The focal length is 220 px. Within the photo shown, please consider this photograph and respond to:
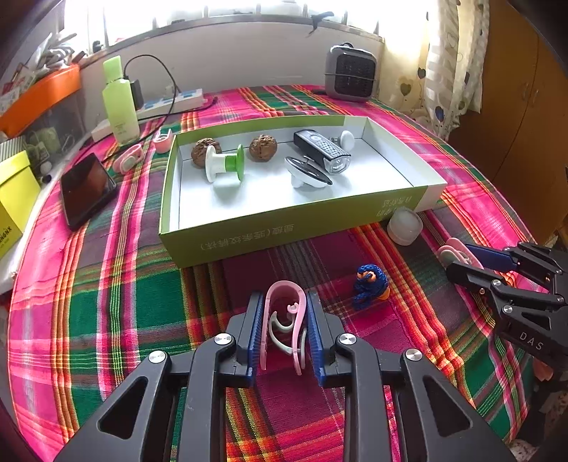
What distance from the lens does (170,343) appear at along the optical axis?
107 mm

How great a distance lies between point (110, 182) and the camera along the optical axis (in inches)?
7.22

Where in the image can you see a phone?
[85,188]

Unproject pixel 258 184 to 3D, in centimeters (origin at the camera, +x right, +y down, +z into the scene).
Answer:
(-2.3, -5.0, 19.0)

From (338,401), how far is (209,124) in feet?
1.150

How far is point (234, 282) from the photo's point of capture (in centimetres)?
13.4

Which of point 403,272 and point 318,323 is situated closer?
point 318,323

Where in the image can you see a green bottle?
(118,103)

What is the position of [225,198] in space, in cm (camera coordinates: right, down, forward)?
(-4.9, -3.7, 17.8)

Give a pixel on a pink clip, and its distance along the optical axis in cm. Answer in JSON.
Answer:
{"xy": [300, 316], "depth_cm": 10.8}

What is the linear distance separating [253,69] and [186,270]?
0.598 m

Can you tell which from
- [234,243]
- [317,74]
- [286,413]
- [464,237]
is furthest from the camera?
[317,74]

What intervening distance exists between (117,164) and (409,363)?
1.037 feet

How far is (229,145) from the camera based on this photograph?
0.717 ft

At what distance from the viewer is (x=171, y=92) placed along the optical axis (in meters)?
0.328

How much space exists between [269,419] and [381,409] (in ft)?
0.233

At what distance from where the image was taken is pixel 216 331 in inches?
4.52

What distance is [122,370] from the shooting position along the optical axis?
90 mm

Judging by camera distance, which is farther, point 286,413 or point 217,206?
point 217,206

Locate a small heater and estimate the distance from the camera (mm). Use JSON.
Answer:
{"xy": [350, 72], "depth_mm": 347}

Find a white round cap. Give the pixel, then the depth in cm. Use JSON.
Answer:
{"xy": [405, 225], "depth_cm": 14.8}

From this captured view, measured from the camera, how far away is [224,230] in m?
0.119

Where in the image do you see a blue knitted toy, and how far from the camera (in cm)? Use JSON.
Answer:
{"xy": [369, 284], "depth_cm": 11.7}
